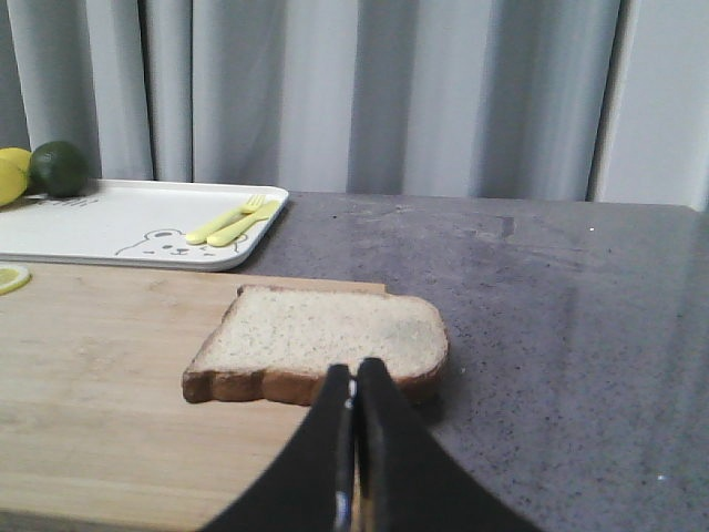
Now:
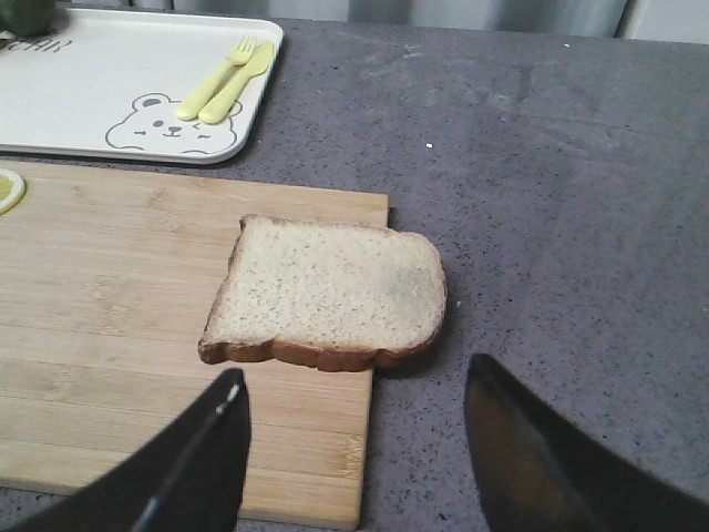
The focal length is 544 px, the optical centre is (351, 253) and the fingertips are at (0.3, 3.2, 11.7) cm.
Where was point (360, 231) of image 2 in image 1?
[358, 295]
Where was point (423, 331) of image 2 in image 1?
[425, 365]
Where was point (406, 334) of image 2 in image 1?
[407, 367]
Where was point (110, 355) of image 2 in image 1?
[84, 395]
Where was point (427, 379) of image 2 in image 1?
[434, 431]
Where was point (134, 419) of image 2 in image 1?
[99, 449]
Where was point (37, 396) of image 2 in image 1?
out of view
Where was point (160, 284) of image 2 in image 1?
[148, 343]
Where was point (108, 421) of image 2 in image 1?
[69, 450]
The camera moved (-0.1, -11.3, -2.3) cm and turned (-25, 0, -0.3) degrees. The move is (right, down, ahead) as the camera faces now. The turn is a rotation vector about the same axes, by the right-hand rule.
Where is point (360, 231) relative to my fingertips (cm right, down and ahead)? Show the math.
Same point in image 1: (358, 295)
Lens distortion: small
Corrected for the turn = (358, 295) rotated by (25, 0, 0.3) degrees = (359, 49)
Parallax in y = 49 - 231 = -182 px
Pixels from centre = 49 - 253 = -204 px
Depth = (focal length × move down - pixels from centre × move ahead) / parallax = (544 × (-11.3) - (-204) × (-2.3)) / (-182) = (-6147.2 - 469.2) / (-182) = -6616.4 / (-182) = 36.4 cm
Right of the camera = (x - centre x) × depth / focal length = (360 - 351) × 36.4 / 544 = 0.6 cm
Down from the camera = (y - centre y) × depth / focal length = (231 - 253) × 36.4 / 544 = -1.5 cm
From the fingertips = (right, down, depth) - fingertips = (0.6, -1.5, 36.4) - (0.3, 3.2, 11.7) = (0.3, -4.7, 24.7) cm
Between the fingers? no
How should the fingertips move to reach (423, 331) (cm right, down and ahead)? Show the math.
Same point in image 1: (425, 365)
Lens distortion: small
Corrected for the turn = (425, 365) rotated by (25, 0, 0.3) degrees = (426, 124)
Parallax in y = 124 - 331 = -207 px
Pixels from centre = 124 - 253 = -129 px
Depth = (focal length × move down - pixels from centre × move ahead) / parallax = (544 × (-11.3) - (-129) × (-2.3)) / (-207) = (-6147.2 - 296.7) / (-207) = -6443.9 / (-207) = 31.1 cm
Right of the camera = (x - centre x) × depth / focal length = (423 - 351) × 31.1 / 544 = 4.1 cm
Down from the camera = (y - centre y) × depth / focal length = (331 - 253) × 31.1 / 544 = 4.5 cm
From the fingertips = (right, down, depth) - fingertips = (4.1, 4.5, 31.1) - (0.3, 3.2, 11.7) = (3.8, 1.3, 19.4) cm
Between the fingers? no
